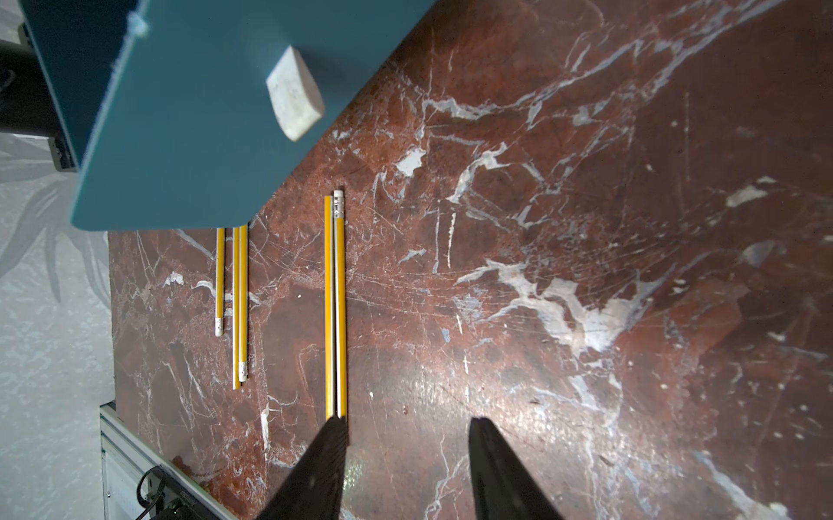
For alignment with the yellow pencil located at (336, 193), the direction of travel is left.
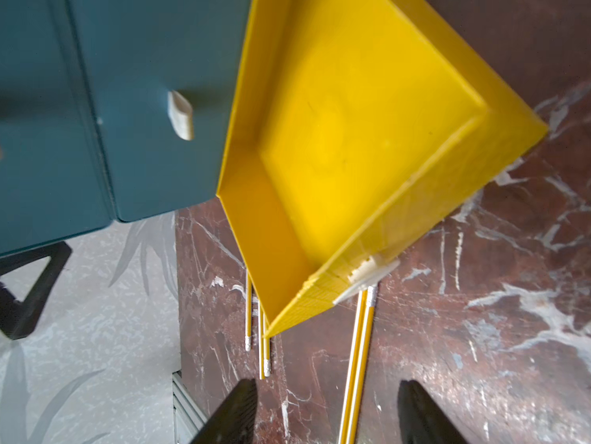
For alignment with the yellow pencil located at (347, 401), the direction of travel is right.
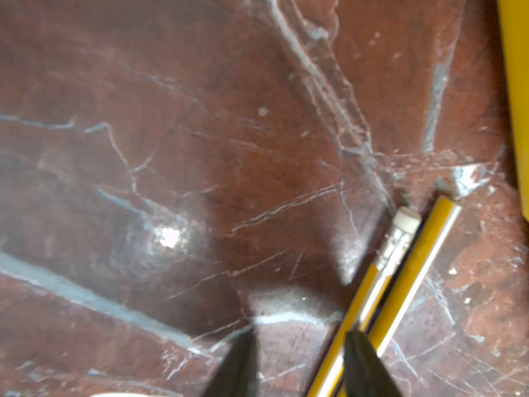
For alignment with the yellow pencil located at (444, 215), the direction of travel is right.
